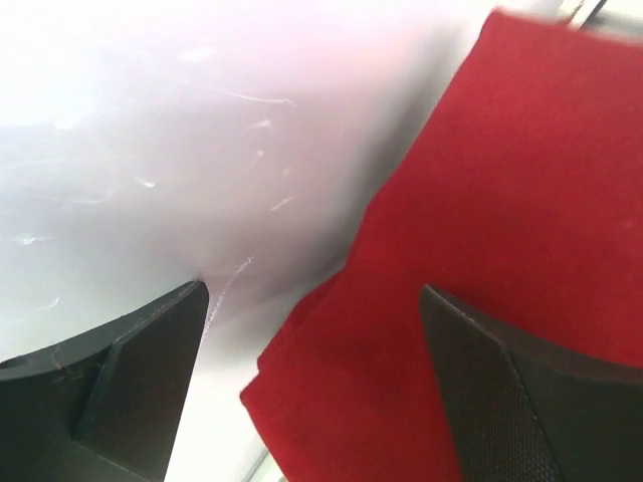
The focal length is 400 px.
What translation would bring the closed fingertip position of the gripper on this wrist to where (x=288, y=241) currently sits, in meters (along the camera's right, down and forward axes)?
(-0.010, -0.019, 0.030)

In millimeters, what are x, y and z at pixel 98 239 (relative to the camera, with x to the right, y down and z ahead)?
(-62, -2, 113)

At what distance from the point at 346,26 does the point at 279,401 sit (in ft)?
0.502

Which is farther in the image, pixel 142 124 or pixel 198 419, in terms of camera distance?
pixel 198 419

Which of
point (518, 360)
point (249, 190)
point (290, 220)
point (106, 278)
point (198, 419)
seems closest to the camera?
point (518, 360)

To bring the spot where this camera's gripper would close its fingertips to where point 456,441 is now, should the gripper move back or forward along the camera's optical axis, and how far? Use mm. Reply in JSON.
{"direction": "back", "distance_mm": 39}

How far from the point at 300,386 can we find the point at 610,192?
0.136 metres

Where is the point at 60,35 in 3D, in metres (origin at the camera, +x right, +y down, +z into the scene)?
(-0.052, -0.043, 0.080)

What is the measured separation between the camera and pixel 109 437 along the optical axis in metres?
0.081

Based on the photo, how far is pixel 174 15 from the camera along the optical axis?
93 millimetres

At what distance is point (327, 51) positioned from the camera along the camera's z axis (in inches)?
5.18

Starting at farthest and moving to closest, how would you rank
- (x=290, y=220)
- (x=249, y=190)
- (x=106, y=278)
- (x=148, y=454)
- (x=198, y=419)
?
1. (x=198, y=419)
2. (x=290, y=220)
3. (x=249, y=190)
4. (x=106, y=278)
5. (x=148, y=454)

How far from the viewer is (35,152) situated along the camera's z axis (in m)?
0.089

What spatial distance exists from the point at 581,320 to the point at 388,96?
11.2 cm

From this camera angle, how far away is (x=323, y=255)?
206 millimetres

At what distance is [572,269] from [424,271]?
0.158 feet

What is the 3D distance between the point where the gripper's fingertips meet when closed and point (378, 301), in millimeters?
30

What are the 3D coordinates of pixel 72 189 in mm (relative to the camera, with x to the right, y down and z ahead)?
(-61, -14, 100)

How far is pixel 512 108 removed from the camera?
0.448 ft

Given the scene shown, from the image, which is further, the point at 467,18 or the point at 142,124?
the point at 467,18

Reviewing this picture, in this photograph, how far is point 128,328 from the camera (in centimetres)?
9.7

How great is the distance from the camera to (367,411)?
15.6 cm

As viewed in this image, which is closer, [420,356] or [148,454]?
[148,454]

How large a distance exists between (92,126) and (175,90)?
23 millimetres

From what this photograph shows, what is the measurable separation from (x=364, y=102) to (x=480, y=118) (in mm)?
46

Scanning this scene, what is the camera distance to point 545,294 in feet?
0.417

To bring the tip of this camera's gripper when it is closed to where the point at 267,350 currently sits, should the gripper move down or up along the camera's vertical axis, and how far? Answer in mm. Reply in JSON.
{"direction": "down", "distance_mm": 36}
